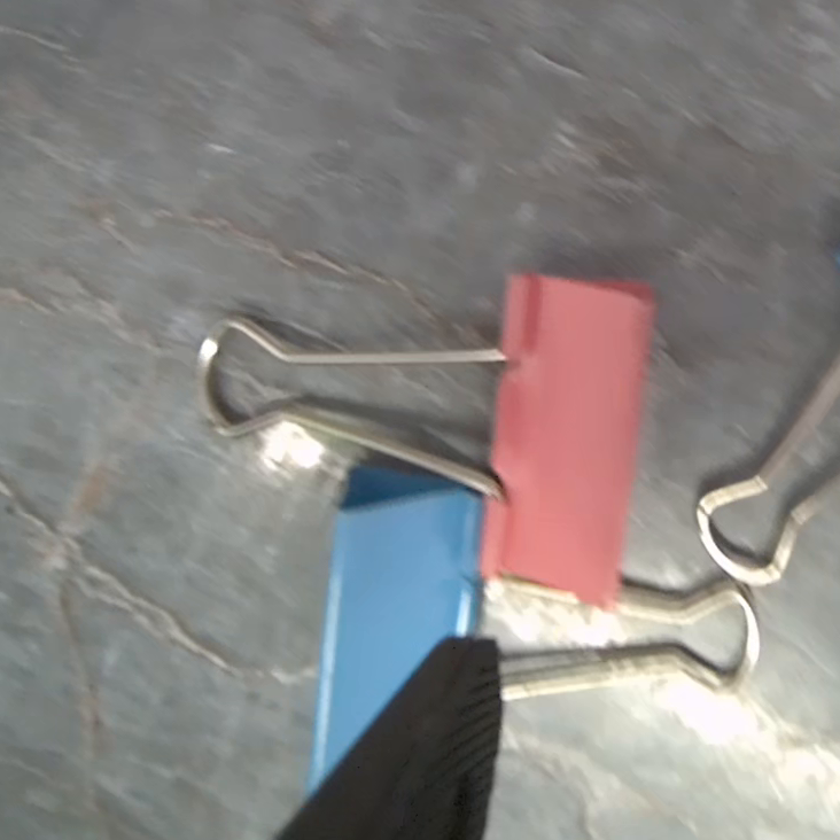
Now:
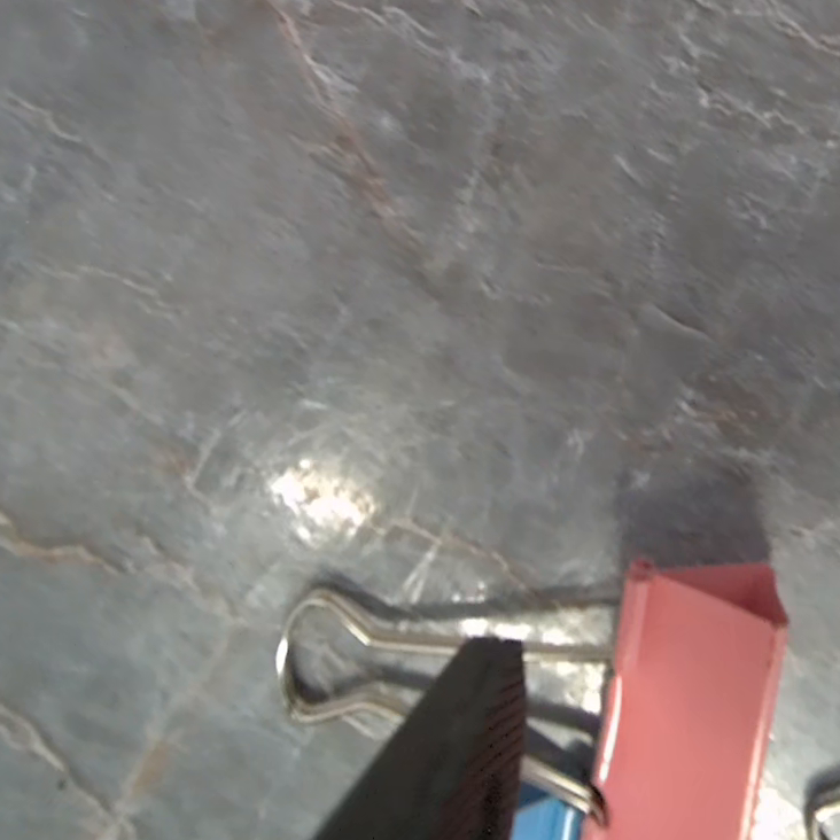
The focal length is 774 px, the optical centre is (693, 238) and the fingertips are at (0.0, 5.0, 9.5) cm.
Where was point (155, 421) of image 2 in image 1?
[74, 169]
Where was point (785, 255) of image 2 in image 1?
out of view
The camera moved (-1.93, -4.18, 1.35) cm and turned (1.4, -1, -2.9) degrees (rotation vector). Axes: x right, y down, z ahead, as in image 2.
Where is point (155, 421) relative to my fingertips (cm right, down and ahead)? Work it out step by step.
In image 1: (74, 169)
Lens distortion: small
With the camera's turn undone = (74, 169) rotated by (-1.4, 1, 2.9) degrees = (101, 158)
Disparity in y = 158 − 421 = -263 px
Pixels from centre = 158 − 238 = -80 px
Depth = (focal length × move down − pixels from centre × move ahead) ÷ disparity = (774 × (-4.18) − (-80) × 1.35) ÷ (-263) = (-3235.32 − (-108)) ÷ (-263) = -3127.32 ÷ (-263) = 11.9 cm
Right of the camera = (x − centre x) × depth ÷ focal length = (155 − 693) × 11.9 ÷ 774 = -8.3 cm
Down from the camera = (y − centre y) × depth ÷ focal length = (421 − 238) × 11.9 ÷ 774 = 2.8 cm
From the fingertips = (right, down, depth) − fingertips = (-8.3, 2.8, 11.9) − (0.0, 5.0, 9.5) = (-8.3, -2.2, 2.4) cm
Between the fingers? no
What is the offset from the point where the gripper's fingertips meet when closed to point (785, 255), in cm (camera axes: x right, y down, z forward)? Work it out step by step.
In image 1: out of view, so can't triangulate
Depth ≈ 13.2 cm
Right of the camera = (x − centre x) × depth ÷ focal length = (785 − 693) × 13.2 ÷ 774 = 1.6 cm
Down from the camera = (y − centre y) × depth ÷ focal length = (255 − 238) × 13.2 ÷ 774 = 0.3 cm
From the fingertips = (right, down, depth) − fingertips = (1.6, 0.3, 13.2) − (0.0, 5.0, 9.5) = (1.6, -4.7, 3.7) cm
Between the fingers? no
